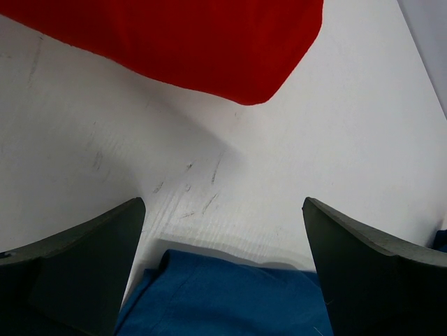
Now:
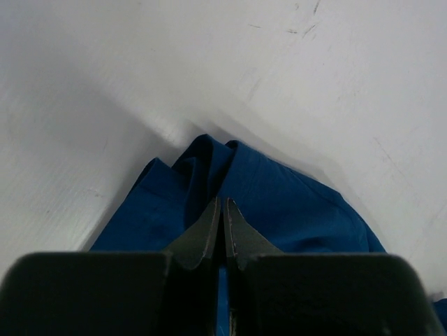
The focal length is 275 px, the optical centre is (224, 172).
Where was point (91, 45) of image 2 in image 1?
out of view
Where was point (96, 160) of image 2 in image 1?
out of view
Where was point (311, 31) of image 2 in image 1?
[212, 204]
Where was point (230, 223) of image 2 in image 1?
on the gripper
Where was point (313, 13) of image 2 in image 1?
[211, 184]
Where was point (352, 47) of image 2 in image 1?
[265, 193]
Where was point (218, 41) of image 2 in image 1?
hidden
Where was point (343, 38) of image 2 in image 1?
[254, 190]
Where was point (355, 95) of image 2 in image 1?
[277, 235]
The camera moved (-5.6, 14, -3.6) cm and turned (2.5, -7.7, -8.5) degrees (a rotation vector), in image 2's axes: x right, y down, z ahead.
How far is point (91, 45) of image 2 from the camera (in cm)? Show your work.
Match in image 1: out of view, so can't triangulate
Estimated depth ≈ 15.7 cm
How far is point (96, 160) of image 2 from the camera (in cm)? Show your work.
Match in image 1: out of view, so can't triangulate
Estimated depth ≈ 17.2 cm
